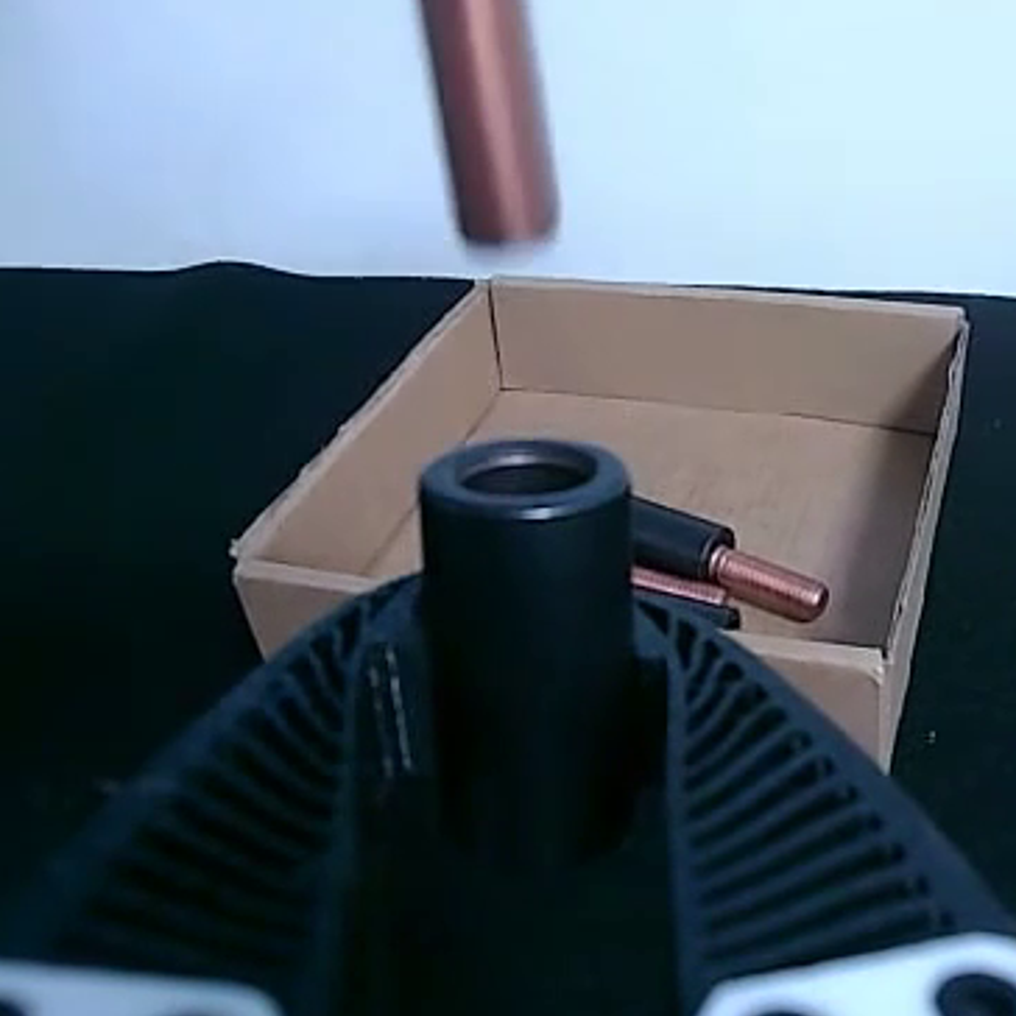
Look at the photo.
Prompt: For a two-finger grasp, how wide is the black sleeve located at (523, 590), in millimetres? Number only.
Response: 18

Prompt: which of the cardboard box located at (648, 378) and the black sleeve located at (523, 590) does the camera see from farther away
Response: cardboard box

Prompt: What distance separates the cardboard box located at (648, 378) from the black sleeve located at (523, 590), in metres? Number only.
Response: 0.30

